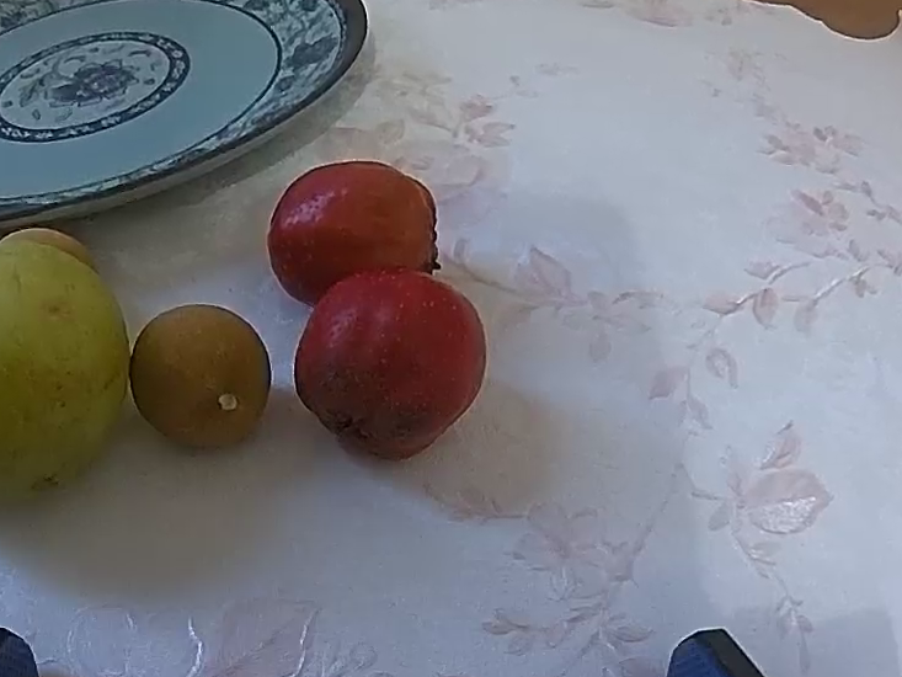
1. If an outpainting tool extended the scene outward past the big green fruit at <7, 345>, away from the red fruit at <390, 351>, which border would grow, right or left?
Left
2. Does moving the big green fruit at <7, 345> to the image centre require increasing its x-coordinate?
Yes
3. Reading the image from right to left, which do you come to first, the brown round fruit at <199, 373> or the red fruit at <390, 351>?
The red fruit
